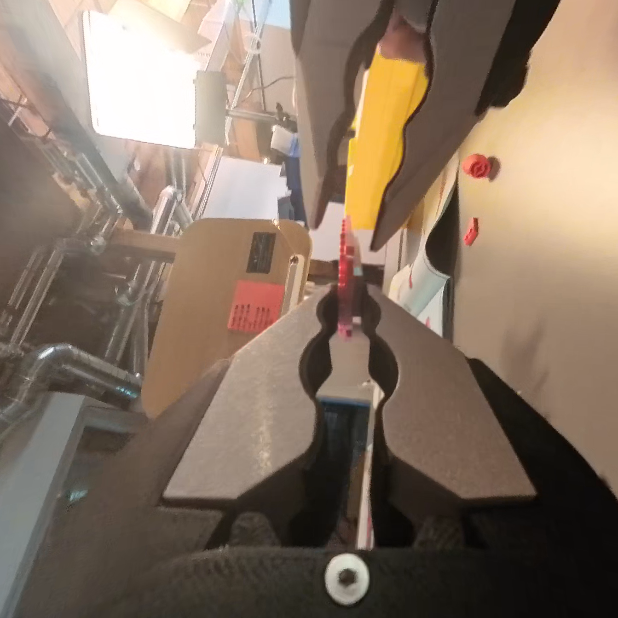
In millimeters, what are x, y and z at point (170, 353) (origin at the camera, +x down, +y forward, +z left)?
(72, 608, 209)

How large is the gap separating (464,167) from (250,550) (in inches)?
11.52

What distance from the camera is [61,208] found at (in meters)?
3.124

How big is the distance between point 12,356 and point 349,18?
3.262 meters

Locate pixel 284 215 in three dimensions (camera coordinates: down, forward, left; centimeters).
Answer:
(-68.5, 284.3, 14.7)

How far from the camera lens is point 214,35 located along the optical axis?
4.946 metres

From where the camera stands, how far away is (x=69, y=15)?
3372mm

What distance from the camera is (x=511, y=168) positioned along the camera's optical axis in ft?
0.758

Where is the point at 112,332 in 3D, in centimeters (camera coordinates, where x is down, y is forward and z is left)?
(24.4, 374.6, 180.4)

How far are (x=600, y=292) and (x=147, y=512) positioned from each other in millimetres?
159

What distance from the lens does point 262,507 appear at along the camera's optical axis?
2.53 inches

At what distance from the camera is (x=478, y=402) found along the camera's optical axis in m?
0.078

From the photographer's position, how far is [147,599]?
0.049m

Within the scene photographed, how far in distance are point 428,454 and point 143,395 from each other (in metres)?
0.608

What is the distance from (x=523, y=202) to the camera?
206 mm

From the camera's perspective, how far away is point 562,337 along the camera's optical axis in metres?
0.148

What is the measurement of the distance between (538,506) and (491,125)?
0.989 feet
